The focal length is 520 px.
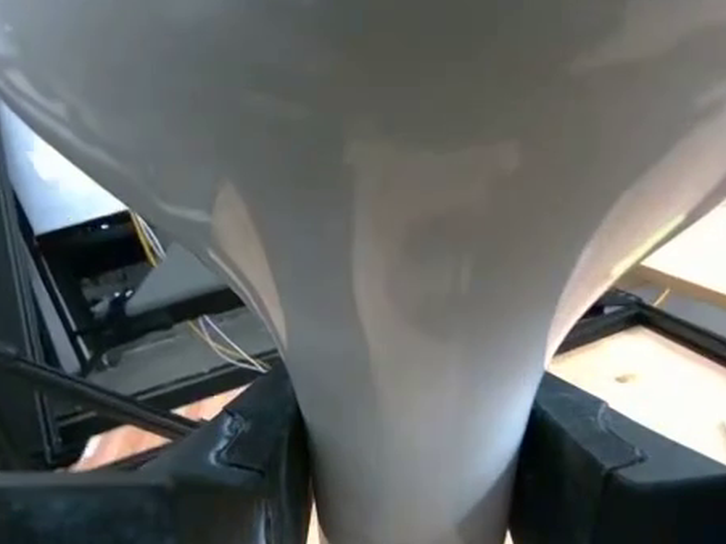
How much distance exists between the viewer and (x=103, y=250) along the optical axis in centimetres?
283.3

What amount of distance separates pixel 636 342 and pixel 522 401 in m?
0.610

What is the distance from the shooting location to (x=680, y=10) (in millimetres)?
42

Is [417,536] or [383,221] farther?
[417,536]

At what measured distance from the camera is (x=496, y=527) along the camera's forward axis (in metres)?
0.083

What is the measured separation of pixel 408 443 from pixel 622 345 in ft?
2.020

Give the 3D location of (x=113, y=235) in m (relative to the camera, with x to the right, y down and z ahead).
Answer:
(-1.347, -0.195, 2.779)

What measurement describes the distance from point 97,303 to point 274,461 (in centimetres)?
342.0

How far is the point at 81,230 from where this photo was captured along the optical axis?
2741 mm

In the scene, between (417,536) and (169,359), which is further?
(169,359)

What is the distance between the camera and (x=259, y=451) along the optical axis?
0.203 ft

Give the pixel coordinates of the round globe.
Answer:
[390,81]

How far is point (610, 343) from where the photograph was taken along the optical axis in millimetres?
615

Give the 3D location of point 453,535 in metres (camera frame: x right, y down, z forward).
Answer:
(0.014, 0.040, 0.079)

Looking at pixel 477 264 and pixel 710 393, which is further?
pixel 710 393

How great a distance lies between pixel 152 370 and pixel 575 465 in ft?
9.914

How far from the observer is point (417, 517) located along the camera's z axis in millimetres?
76

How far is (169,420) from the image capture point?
548 millimetres
